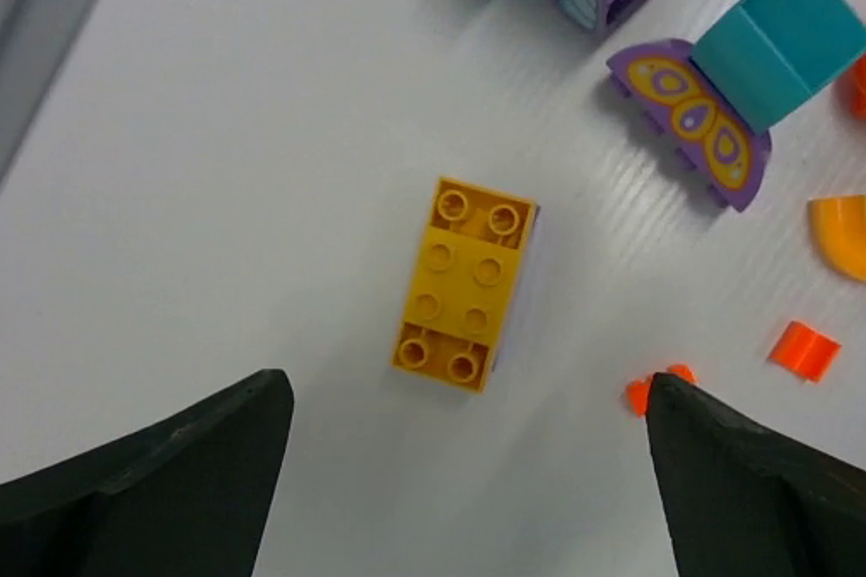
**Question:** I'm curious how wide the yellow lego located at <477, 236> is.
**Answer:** roughly 31 millimeters

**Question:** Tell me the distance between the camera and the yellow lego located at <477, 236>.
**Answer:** roughly 212 millimeters

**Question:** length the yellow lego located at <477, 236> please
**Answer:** roughly 62 millimeters

